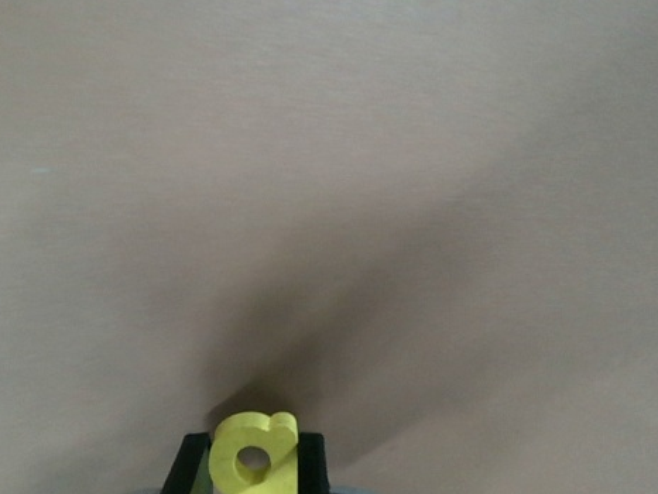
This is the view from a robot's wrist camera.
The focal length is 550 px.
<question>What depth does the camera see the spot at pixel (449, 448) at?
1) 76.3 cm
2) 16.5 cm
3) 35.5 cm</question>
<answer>2)</answer>
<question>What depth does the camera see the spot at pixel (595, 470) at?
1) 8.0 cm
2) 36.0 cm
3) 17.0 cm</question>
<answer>3)</answer>
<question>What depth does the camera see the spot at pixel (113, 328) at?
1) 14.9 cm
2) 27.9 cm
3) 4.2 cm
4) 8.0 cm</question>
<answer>1)</answer>
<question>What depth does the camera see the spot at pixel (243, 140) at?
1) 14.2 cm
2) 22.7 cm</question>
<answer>1)</answer>
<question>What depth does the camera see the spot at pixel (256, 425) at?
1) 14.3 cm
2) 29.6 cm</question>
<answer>1)</answer>
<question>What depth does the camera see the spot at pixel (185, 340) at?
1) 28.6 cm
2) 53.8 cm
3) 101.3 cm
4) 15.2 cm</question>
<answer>4)</answer>
